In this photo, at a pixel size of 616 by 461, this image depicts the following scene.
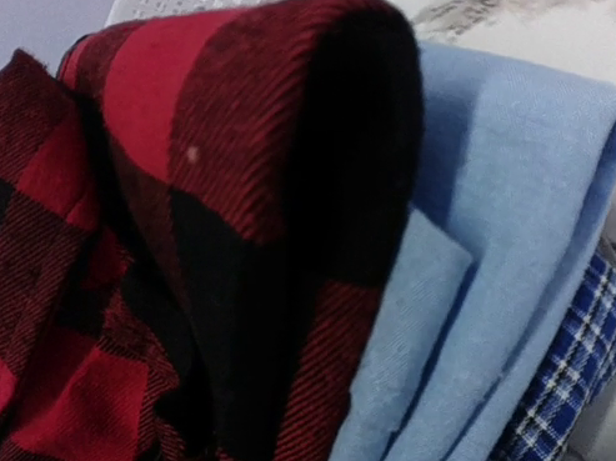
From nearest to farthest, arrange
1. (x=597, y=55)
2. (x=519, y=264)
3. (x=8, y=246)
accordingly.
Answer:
(x=519, y=264), (x=8, y=246), (x=597, y=55)

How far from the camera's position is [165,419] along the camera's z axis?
0.07 m

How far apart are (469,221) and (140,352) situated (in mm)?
65

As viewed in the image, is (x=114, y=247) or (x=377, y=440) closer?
(x=377, y=440)

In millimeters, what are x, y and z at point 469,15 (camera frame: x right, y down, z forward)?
(60, -81, 140)

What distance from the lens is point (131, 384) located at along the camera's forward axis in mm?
77

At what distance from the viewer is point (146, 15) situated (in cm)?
51.0

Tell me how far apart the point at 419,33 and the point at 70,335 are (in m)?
0.16

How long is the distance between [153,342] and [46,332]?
0.02 metres

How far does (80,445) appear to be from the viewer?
73 millimetres

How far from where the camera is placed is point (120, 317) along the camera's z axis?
3.17 inches

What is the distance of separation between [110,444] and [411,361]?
62 mm

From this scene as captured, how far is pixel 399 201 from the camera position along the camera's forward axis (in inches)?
2.09

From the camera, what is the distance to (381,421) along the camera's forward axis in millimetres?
57

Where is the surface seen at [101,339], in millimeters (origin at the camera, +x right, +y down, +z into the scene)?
(-43, 22, 80)

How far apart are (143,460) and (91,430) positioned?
0.50 inches

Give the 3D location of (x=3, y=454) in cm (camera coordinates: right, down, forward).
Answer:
(-7.1, 5.2, 7.3)

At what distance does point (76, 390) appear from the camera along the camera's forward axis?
7.6 centimetres

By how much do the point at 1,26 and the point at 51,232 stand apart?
1.916ft

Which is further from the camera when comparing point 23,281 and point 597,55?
point 597,55

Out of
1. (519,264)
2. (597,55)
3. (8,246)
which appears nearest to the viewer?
(519,264)

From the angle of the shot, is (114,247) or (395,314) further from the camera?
(114,247)

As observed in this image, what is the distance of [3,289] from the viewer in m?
0.07
